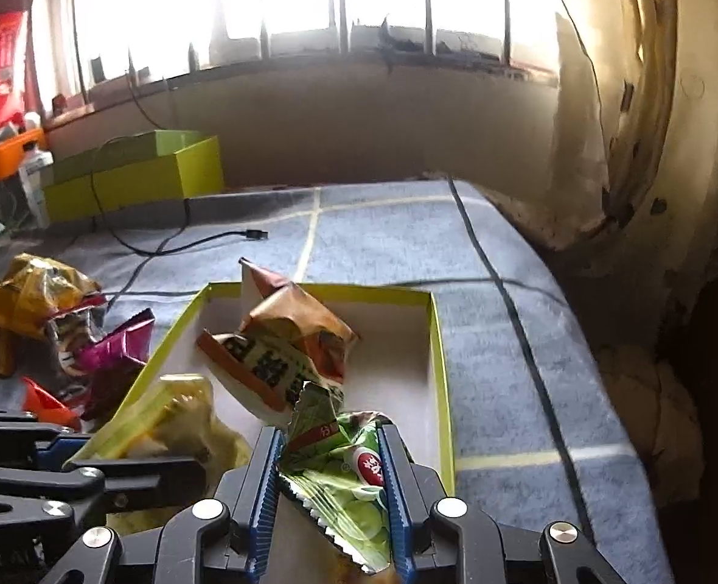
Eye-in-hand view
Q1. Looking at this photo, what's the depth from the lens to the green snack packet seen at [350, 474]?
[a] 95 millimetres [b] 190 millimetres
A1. [a] 95 millimetres

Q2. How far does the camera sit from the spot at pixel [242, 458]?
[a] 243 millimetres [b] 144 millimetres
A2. [b] 144 millimetres

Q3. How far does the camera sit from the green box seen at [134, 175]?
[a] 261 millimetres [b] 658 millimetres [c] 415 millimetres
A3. [c] 415 millimetres

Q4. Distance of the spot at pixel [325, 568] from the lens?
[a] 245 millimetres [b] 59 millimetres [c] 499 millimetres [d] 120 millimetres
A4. [d] 120 millimetres

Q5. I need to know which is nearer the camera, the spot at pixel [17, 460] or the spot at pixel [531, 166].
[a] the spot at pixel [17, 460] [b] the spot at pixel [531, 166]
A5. [a] the spot at pixel [17, 460]

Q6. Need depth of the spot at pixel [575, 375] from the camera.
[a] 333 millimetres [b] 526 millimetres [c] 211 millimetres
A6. [c] 211 millimetres

